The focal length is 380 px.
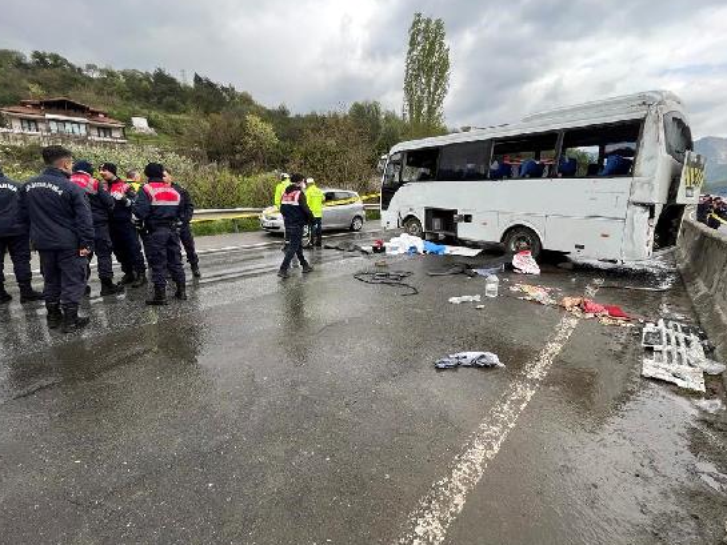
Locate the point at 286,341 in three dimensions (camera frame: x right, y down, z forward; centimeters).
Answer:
(-89, 79, 443)

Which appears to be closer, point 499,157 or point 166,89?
point 499,157

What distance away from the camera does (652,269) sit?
8.60 metres

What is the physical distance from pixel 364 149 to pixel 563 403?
2520 cm

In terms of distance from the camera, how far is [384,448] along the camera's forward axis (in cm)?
264

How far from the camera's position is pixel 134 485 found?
7.56ft

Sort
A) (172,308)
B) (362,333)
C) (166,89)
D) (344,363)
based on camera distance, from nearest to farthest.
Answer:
(344,363)
(362,333)
(172,308)
(166,89)

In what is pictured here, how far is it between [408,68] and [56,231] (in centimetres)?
3119

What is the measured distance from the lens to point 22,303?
5677mm

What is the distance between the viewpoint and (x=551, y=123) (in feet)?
25.2

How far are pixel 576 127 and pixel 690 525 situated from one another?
7039mm

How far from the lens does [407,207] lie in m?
11.5

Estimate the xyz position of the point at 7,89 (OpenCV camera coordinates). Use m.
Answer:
(-53.13, -27.30, 56.68)

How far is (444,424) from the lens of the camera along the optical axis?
2920 mm

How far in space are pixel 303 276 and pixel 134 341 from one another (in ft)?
11.9

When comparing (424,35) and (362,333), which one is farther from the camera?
(424,35)

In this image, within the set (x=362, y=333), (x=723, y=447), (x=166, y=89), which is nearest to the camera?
(x=723, y=447)

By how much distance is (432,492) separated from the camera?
89.4 inches

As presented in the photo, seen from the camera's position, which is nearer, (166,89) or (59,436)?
(59,436)

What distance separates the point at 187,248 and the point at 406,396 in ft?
18.4

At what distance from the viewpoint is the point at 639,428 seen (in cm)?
294

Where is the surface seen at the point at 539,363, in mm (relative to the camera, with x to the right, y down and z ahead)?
(1817, 932, 3971)

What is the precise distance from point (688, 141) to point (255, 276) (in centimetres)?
910
